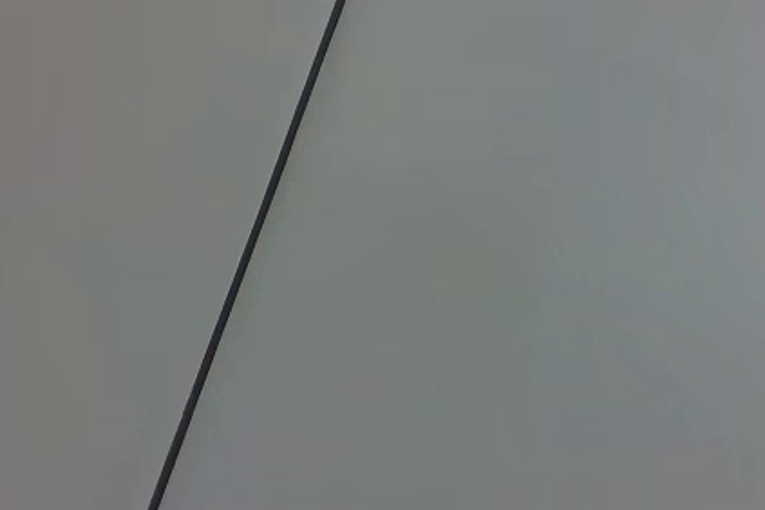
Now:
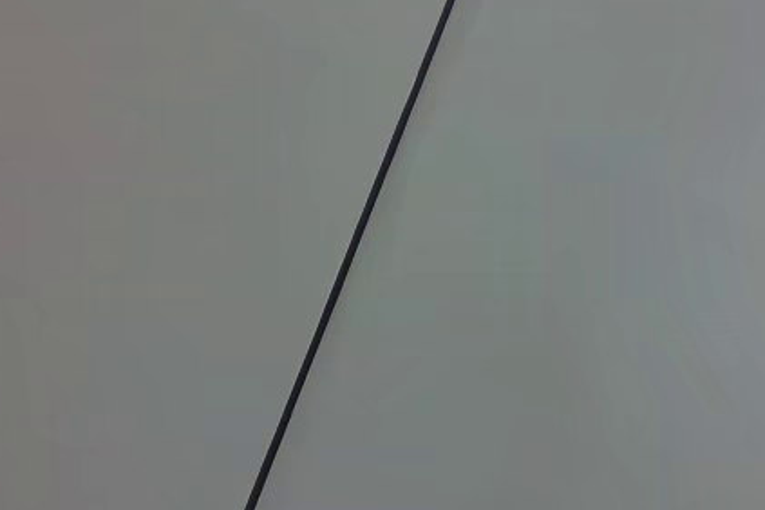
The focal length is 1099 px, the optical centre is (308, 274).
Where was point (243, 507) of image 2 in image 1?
[190, 387]
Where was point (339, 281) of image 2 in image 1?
[281, 162]
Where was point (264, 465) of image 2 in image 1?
[211, 347]
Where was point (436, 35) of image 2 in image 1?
out of view
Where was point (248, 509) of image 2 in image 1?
[196, 389]
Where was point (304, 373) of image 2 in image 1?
[249, 255]
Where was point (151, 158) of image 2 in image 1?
[83, 43]
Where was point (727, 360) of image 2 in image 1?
[672, 225]
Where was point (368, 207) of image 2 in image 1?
[309, 86]
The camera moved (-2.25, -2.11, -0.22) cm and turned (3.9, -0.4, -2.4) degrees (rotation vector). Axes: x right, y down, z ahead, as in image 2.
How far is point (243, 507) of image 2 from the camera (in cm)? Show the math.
Match in image 1: (190, 387)
Lens distortion: small
Without the rotation = (190, 387) rotated by (-3.9, 0.4, 2.4) degrees = (190, 458)
Parallax in x = 190 − 243 = -53 px
Pixels from centre = 190 − 308 = -118 px
Depth = (focal length × move right − pixels from centre × move ahead) / parallax = (1099 × (-2.25) − (-118) × (-0.22)) / (-53) = (-2472.75 − 25.96) / (-53) = -2498.71 / (-53) = 47.1 cm
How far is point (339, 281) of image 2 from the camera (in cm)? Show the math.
Match in image 1: (281, 162)
Lens distortion: small
Without the rotation = (281, 162) rotated by (-3.9, 0.4, 2.4) degrees = (292, 236)
Parallax in x = 292 − 339 = -47 px
Pixels from centre = 292 − 308 = -16 px
Depth = (focal length × move right − pixels from centre × move ahead) / parallax = (1099 × (-2.25) − (-16) × (-0.22)) / (-47) = (-2472.75 − 3.52) / (-47) = -2476.27 / (-47) = 52.7 cm
